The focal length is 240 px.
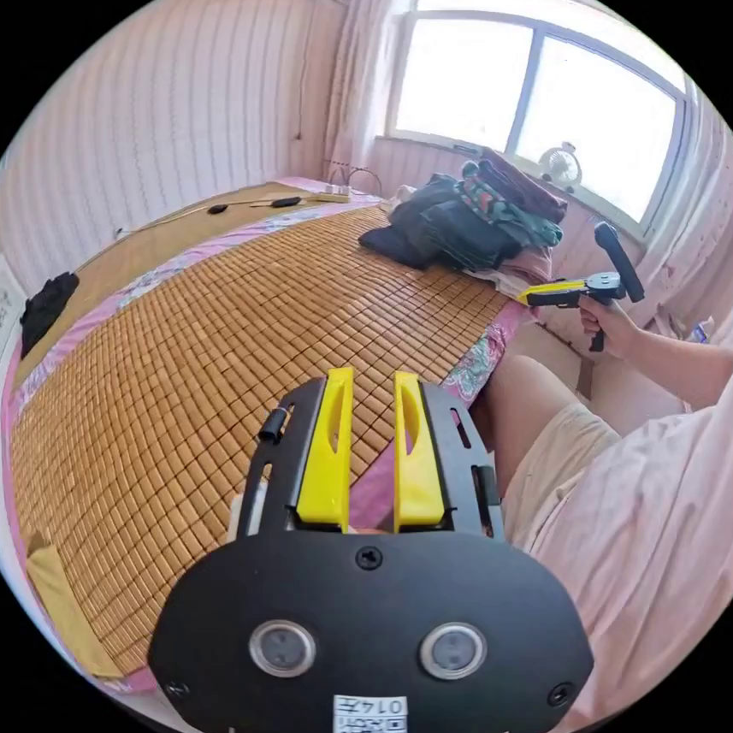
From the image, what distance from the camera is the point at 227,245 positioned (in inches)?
31.92

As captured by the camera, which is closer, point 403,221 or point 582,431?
point 582,431

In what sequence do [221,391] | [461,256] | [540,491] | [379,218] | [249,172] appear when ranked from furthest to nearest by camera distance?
[249,172]
[379,218]
[461,256]
[221,391]
[540,491]

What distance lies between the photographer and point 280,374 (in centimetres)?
46.0

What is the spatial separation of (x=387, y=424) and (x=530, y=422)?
0.263 m

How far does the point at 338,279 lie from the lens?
26.63 inches

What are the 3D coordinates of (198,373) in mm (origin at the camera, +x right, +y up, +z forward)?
(-363, -14, 446)

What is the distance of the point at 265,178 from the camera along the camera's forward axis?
5.190 feet

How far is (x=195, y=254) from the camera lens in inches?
30.25

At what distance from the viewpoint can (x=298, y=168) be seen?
1718 millimetres

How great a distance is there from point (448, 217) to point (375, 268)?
30.0 cm

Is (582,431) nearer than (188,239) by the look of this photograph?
Yes

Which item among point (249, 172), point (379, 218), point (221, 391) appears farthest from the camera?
point (249, 172)

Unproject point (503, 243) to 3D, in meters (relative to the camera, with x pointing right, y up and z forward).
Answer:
(0.427, 0.390, 0.625)

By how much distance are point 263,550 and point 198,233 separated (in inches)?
54.14

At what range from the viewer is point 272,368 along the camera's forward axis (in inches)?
18.48

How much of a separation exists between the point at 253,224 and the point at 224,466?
42.04 inches

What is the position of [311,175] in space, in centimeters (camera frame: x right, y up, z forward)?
(-53.9, 180.6, 183.7)

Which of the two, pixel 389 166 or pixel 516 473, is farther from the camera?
pixel 389 166

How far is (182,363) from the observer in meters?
0.456

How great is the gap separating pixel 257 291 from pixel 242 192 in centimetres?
144.6

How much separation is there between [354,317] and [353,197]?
3.699 feet

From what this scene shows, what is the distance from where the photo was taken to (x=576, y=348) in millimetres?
1476
